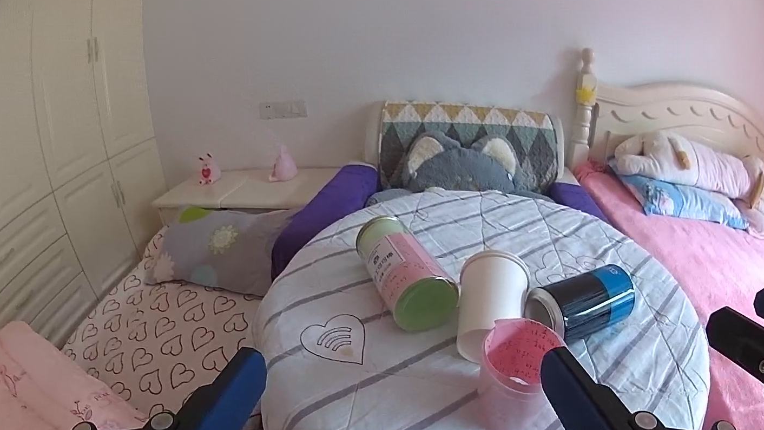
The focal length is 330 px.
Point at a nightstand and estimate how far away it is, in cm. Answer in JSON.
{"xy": [250, 191], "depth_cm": 130.8}
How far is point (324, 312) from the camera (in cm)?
34.2
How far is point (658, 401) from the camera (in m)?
0.218
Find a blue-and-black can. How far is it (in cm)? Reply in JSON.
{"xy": [578, 306], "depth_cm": 26.9}
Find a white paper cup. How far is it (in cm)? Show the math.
Pixel: (494, 279)
Edges: (460, 305), (523, 308)
Size in pixels = sqrt((523 - 460)**2 + (308 - 305)**2) = 63 px
True size ~ 5.7 cm
Depth = focal length * true size / size in pixels = 330 * 5.7 / 63 = 29.9 cm
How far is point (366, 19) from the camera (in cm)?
111.6
